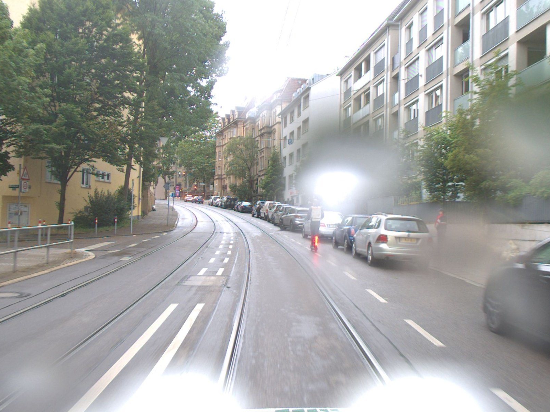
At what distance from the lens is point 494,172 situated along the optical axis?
2103 centimetres

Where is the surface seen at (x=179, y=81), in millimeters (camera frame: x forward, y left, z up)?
(41799, 7116, 8891)

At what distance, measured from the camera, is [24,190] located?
29.7 m

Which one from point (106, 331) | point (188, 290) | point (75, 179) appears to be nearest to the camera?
point (106, 331)

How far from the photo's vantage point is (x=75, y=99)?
1320 inches

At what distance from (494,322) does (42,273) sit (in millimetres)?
9349

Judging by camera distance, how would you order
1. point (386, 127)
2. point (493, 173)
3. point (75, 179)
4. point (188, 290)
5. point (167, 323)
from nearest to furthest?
point (167, 323)
point (188, 290)
point (493, 173)
point (75, 179)
point (386, 127)

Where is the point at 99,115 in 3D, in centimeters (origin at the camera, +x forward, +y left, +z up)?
(3344, 1047, 513)

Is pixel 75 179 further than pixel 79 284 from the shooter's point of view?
Yes

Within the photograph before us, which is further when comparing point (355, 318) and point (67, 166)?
point (67, 166)

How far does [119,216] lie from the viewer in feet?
121

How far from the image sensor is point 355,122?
173ft

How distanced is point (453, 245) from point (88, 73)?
22.3 m

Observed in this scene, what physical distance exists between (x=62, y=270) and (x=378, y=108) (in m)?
37.4

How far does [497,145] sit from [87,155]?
74.8 feet

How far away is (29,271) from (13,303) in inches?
156

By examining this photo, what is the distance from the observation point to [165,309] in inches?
328

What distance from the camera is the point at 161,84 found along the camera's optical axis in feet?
144

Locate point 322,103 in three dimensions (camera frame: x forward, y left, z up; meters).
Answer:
(66.36, -5.77, 11.69)

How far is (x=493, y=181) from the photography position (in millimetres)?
19211

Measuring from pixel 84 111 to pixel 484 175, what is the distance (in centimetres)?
2347

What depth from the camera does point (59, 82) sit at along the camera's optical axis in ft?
98.3

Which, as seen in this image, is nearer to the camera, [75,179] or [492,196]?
[492,196]
